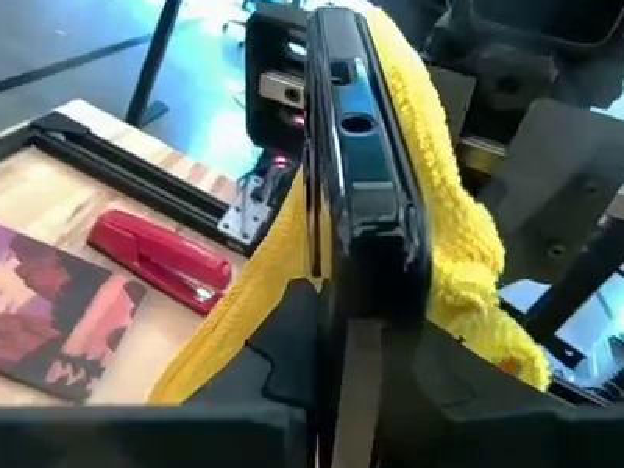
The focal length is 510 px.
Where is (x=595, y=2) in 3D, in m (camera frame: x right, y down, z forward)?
(0.092, -0.075, 0.164)

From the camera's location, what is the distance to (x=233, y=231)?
74.2cm

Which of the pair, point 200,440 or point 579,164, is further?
point 579,164

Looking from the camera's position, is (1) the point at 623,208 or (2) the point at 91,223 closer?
(1) the point at 623,208

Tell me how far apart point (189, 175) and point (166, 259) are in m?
0.27

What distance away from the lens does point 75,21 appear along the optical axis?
3.49 meters

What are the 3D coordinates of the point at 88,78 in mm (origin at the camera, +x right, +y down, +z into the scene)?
(-1302, -902, 2859)

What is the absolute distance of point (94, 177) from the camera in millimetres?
727

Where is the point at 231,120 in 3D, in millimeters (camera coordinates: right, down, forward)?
(-519, -728, 3222)

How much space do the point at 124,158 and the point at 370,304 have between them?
0.77 m

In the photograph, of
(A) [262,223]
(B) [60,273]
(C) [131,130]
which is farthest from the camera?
(C) [131,130]

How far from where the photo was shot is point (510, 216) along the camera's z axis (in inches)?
6.92

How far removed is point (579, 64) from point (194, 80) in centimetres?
357.2

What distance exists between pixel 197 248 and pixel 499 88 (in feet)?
1.54

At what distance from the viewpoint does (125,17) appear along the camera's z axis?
13.046 ft

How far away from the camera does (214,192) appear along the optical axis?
824mm

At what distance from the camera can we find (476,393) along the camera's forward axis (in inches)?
2.47

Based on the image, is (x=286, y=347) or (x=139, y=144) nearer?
(x=286, y=347)

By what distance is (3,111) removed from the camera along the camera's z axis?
2.22 metres

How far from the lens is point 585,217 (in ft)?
0.57

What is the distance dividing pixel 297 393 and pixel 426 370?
0.061 feet

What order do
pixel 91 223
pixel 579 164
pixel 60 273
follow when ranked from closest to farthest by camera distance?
1. pixel 579 164
2. pixel 60 273
3. pixel 91 223

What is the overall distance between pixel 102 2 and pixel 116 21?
14.86 inches
